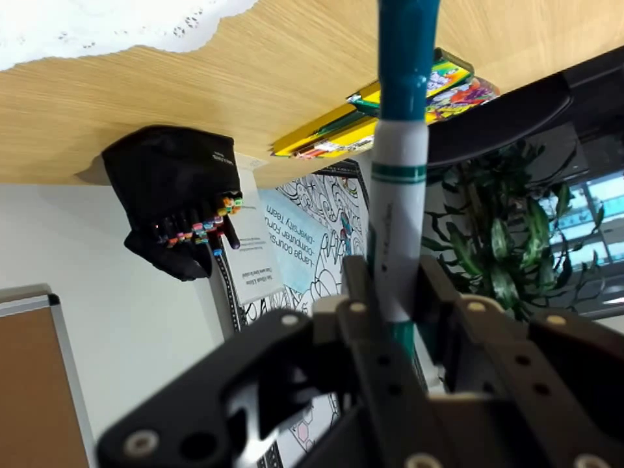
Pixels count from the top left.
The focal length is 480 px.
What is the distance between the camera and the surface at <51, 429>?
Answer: 0.71 m
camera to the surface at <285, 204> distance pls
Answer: 1.61 m
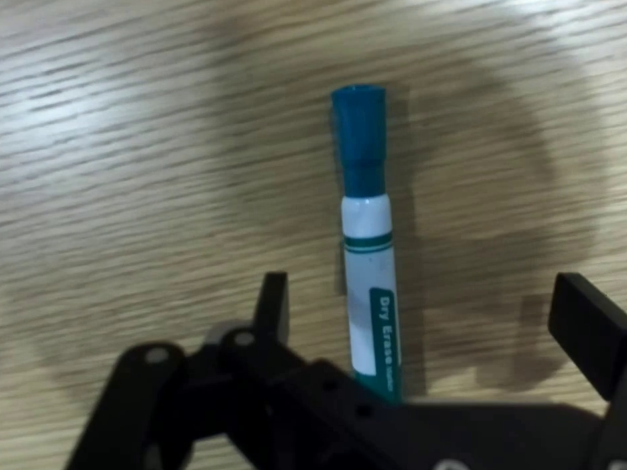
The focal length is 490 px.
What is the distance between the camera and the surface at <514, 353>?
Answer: 0.19 m
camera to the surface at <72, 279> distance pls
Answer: 0.20 m
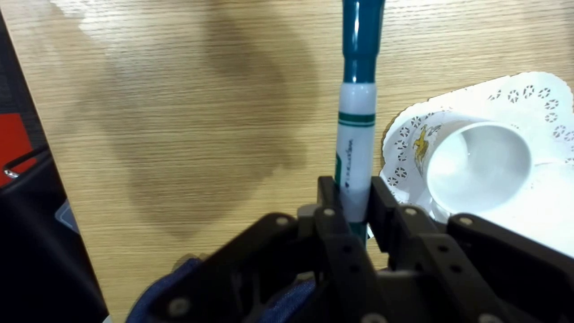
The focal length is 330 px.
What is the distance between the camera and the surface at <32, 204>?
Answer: 0.72 m
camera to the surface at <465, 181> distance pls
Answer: 0.38 m
